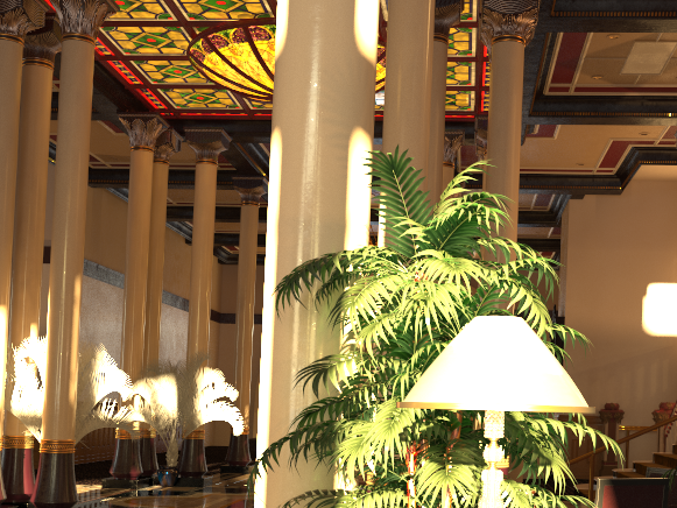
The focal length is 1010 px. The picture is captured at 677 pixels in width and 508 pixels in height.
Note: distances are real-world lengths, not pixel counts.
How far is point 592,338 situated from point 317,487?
61.0 ft

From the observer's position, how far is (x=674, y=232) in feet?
69.3

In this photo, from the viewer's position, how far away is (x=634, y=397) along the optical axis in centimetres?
2068

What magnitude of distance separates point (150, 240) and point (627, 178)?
29.9 feet

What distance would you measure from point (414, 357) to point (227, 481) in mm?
15503

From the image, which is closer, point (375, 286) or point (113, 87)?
point (375, 286)

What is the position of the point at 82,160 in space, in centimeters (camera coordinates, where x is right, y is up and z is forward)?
(-282, 101, 1160)

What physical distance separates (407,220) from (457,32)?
35.1 ft

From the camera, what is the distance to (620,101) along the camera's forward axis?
15559mm

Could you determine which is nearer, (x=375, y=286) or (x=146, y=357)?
(x=375, y=286)

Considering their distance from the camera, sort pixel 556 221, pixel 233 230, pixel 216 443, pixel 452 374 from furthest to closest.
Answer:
pixel 216 443 → pixel 233 230 → pixel 556 221 → pixel 452 374

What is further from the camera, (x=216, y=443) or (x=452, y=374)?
(x=216, y=443)

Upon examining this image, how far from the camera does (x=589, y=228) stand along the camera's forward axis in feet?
70.1

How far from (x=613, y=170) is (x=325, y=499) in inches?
705

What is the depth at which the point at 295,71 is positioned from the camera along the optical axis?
3.46 m

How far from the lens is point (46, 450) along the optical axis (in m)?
11.1

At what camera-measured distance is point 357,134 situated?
11.3 feet

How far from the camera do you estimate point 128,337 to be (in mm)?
16090

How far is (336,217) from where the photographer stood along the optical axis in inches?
133

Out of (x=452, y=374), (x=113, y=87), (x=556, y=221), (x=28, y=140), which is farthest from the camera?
(x=556, y=221)

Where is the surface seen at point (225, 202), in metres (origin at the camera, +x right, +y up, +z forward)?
(-2.68, 1.20, 24.81)

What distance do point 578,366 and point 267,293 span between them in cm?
1844

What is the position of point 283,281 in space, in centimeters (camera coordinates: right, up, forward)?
(-17, -9, 320)
